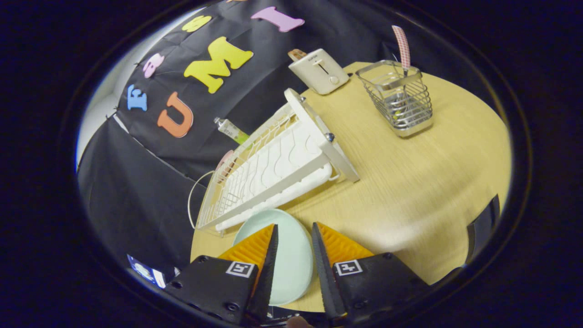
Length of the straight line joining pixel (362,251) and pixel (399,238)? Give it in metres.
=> around 0.053 m
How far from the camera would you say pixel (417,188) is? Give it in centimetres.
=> around 11.4 cm
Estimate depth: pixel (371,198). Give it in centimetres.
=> around 15.2 cm
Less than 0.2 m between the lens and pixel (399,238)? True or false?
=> true
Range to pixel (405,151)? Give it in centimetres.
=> around 15.1 cm
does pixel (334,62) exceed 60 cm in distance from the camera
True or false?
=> false
